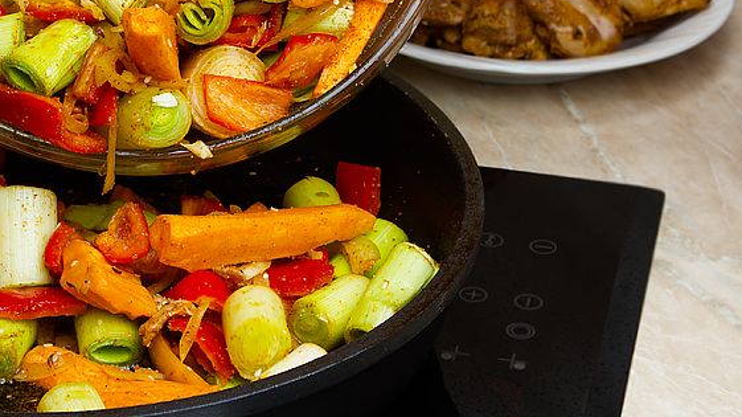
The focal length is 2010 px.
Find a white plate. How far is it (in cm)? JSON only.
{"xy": [605, 62], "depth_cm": 102.6}
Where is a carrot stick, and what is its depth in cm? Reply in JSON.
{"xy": [251, 234], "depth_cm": 80.1}
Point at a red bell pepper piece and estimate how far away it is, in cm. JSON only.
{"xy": [41, 119], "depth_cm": 77.2}
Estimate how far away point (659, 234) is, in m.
0.953
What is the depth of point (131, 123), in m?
0.767
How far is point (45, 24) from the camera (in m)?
0.802
